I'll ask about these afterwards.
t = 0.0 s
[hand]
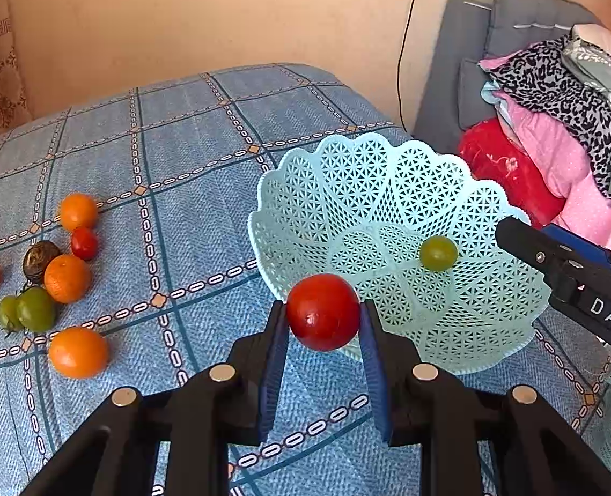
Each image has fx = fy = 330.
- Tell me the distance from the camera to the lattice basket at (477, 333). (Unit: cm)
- Roughly 19.7 centimeters from the viewpoint.
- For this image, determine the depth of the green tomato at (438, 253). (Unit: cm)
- 23.5 centimeters, roughly.
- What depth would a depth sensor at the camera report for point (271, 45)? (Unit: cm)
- That's 102.4 centimeters.
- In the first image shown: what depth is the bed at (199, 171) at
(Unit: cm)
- That's 31.7 centimeters.
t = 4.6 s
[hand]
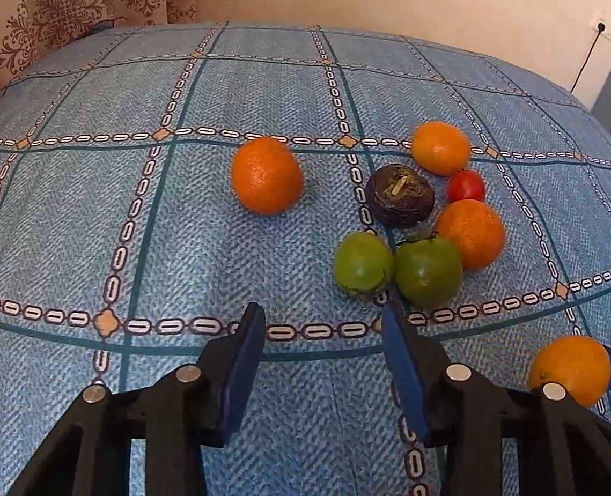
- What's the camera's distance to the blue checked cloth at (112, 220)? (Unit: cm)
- 15.5 centimeters, roughly.
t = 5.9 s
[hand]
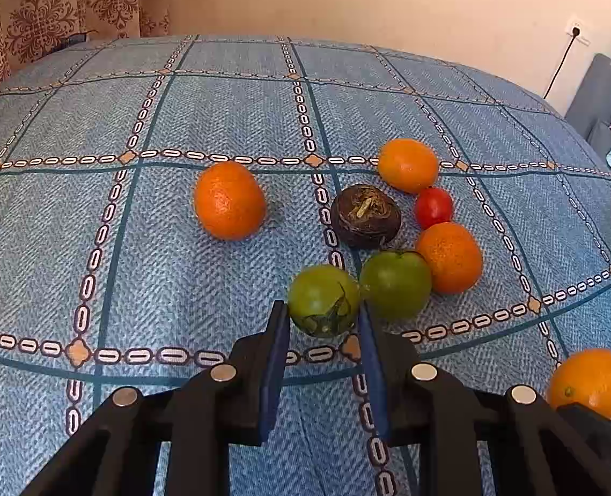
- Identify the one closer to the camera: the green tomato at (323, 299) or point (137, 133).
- The green tomato at (323, 299) is closest.
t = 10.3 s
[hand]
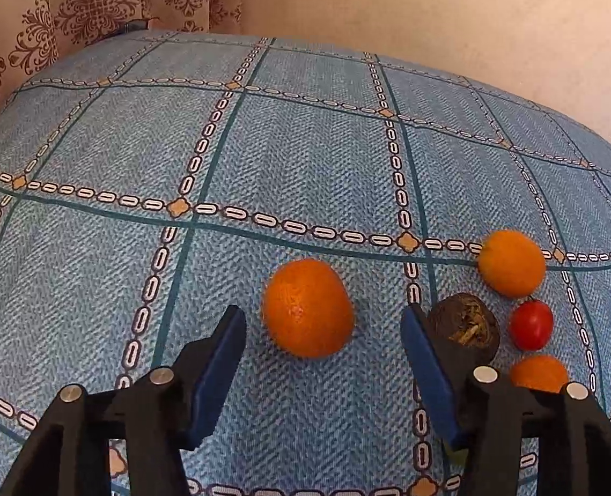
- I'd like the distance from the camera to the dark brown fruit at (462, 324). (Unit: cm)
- Around 13.1 centimeters.
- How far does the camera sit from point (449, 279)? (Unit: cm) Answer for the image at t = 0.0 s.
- Its depth is about 24.8 centimeters.
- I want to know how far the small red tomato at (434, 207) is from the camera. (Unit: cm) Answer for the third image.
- Roughly 18.3 centimeters.
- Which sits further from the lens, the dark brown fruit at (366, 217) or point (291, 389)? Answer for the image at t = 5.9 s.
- My answer is the dark brown fruit at (366, 217).
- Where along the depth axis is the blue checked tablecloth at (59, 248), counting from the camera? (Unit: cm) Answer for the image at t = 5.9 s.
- Depth: 14.4 centimeters.
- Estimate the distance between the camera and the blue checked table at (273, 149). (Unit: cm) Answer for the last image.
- Approximately 20.1 centimeters.
